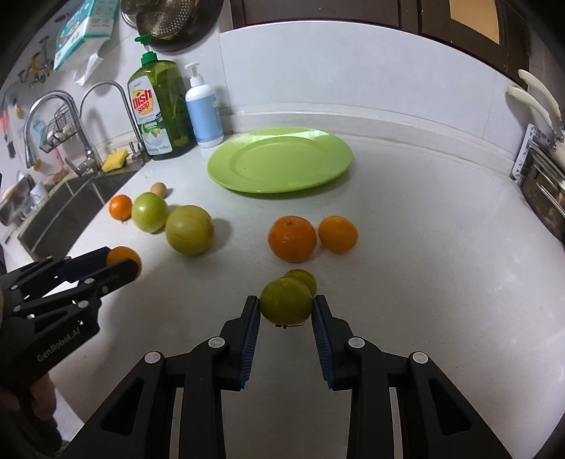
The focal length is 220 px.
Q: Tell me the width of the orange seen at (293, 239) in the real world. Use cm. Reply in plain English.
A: A grasp on the orange seen at (293, 239) requires a jaw opening of about 4.1 cm.
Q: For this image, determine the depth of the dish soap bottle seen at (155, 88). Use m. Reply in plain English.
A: In camera coordinates, the dish soap bottle seen at (155, 88) has a depth of 0.275 m.
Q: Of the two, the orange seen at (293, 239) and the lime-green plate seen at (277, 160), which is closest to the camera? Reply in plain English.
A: Depth-wise, of the orange seen at (293, 239) and the lime-green plate seen at (277, 160), the nearer is the orange.
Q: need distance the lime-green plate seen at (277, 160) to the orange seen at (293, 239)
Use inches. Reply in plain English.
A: Straight-line distance, the lime-green plate seen at (277, 160) to the orange seen at (293, 239): 7.7 in.
